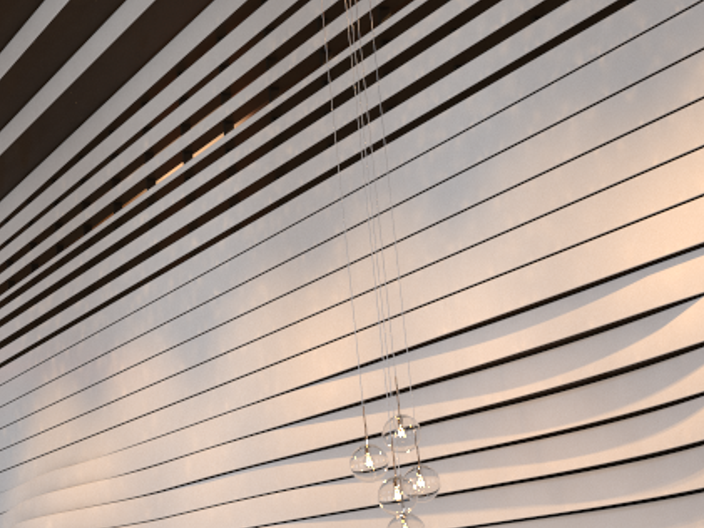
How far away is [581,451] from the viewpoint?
21.8ft

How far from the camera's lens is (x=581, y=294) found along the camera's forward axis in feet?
20.7

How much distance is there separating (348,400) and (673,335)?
7.72 ft

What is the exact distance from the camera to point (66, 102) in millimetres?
10747

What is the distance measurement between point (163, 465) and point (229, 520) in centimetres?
98

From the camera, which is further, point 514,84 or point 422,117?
point 422,117

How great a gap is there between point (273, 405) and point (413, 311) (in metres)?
1.50

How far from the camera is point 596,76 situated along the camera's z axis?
20.5ft

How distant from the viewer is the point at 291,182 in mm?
8333

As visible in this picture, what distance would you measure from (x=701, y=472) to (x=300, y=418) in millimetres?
2803

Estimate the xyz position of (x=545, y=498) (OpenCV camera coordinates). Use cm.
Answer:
(92, 111, 694)

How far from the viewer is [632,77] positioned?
605 centimetres

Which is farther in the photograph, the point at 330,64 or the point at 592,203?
the point at 330,64

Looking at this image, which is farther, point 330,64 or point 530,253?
point 330,64

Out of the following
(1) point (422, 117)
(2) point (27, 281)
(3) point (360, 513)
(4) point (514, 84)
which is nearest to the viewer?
(4) point (514, 84)

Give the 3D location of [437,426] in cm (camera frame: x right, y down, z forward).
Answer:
(43, 82, 737)

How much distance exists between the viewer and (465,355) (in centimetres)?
699

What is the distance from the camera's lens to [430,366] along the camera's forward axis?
284 inches

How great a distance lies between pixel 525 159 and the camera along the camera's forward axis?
6.59 metres

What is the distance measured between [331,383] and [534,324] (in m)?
1.68

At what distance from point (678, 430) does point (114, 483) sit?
5202 mm

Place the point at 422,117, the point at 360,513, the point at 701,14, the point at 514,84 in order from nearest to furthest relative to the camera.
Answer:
the point at 701,14
the point at 514,84
the point at 422,117
the point at 360,513

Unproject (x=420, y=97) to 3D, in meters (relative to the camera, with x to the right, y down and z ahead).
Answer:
(0.33, -0.79, 7.30)
